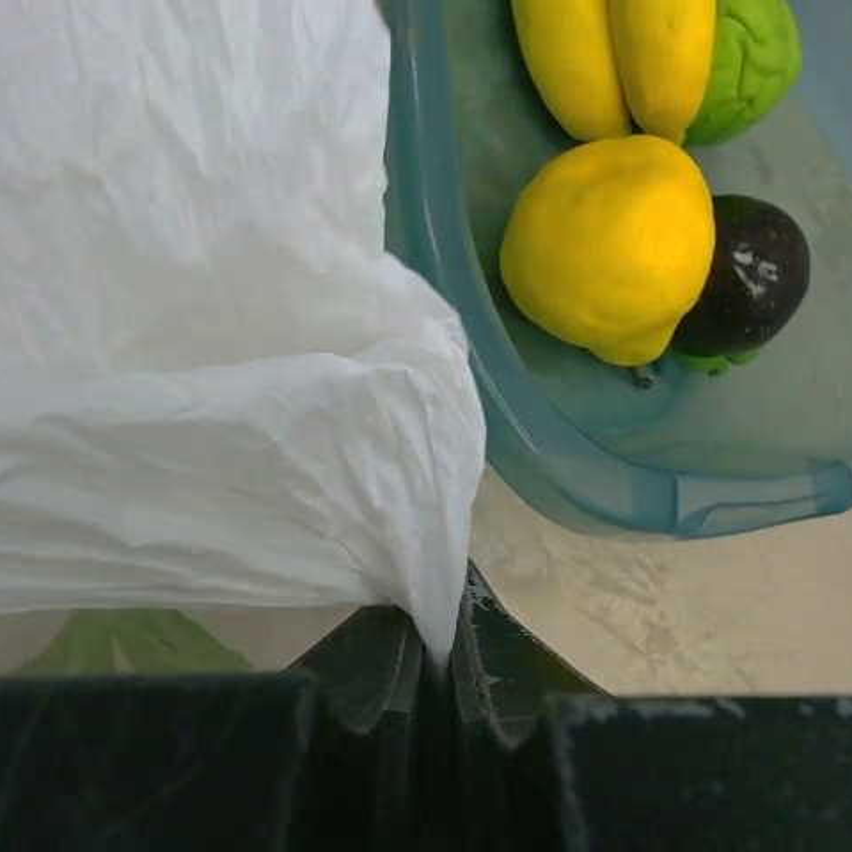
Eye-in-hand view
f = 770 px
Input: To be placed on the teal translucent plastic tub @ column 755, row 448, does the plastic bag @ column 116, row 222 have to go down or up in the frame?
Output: down
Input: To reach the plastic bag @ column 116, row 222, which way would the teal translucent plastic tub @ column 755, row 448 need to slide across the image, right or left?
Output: left
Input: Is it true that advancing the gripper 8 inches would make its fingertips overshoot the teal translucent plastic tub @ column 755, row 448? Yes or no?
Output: yes
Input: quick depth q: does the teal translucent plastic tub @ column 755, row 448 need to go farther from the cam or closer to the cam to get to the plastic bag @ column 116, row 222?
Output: closer
